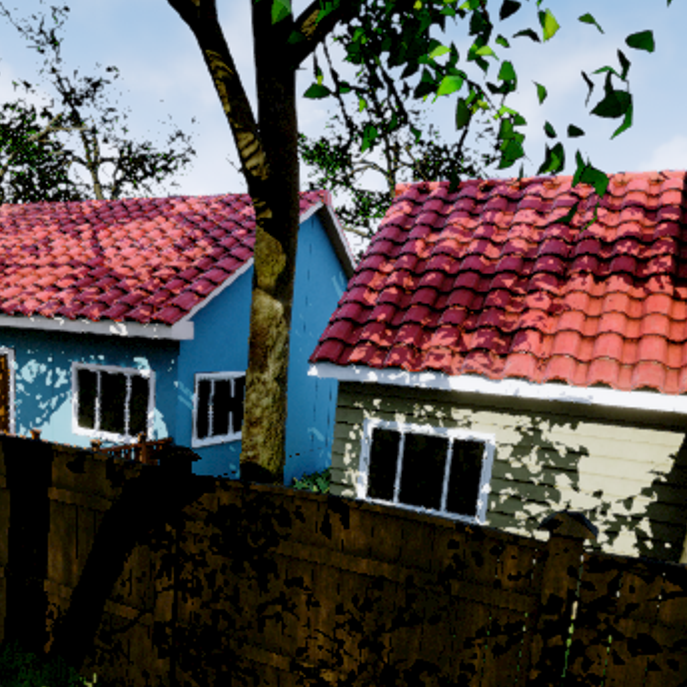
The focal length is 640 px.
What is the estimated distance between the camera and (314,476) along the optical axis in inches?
650

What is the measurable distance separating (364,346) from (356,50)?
21.2 ft

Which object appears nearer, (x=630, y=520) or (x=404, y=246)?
(x=630, y=520)

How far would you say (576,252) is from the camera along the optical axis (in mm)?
10406

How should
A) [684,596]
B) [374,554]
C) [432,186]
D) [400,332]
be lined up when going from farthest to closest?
1. [432,186]
2. [400,332]
3. [374,554]
4. [684,596]

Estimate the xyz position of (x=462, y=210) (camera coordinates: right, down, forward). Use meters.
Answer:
(1.99, -2.17, 11.89)

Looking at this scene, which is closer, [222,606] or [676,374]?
[222,606]

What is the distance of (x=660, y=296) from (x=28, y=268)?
1192 centimetres

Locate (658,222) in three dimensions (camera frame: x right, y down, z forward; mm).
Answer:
(4624, -1670, 10503)

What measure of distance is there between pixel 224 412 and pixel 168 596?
734 centimetres

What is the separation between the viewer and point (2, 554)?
642cm

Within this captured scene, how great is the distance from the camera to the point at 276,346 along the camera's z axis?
6.87m

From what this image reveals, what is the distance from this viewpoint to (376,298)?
420 inches

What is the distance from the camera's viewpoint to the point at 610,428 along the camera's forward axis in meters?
8.76

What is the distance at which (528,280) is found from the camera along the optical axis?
10.2 metres

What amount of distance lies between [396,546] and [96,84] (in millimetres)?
46186

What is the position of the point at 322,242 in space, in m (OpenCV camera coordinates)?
(-0.58, -2.35, 16.45)

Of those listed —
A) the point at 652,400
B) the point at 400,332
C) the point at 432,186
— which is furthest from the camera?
the point at 432,186

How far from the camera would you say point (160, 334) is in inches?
417

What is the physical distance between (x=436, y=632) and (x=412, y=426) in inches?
205

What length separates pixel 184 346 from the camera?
1135cm

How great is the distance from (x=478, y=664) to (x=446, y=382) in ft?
16.3

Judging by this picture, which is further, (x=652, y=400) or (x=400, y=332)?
(x=400, y=332)
